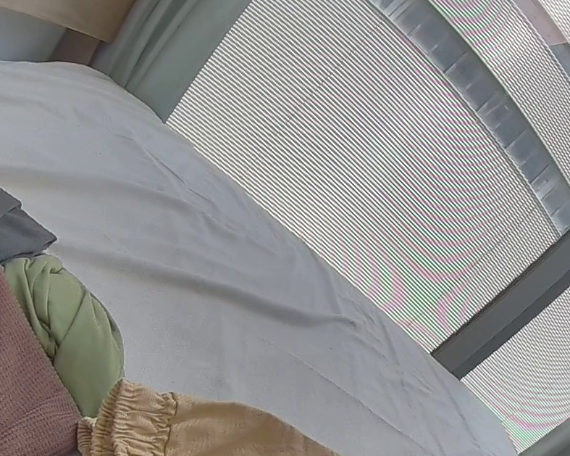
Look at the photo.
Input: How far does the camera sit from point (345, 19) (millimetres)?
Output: Its depth is about 1107 mm.
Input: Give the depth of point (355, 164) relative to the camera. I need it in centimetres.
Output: Maybe 120.7 cm.
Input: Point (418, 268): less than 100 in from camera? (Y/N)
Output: Y
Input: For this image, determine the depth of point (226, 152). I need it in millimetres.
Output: I'd say 1187 mm.
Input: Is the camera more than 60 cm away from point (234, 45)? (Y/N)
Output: Y
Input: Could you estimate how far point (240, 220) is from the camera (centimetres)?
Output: It's about 83.2 cm away.
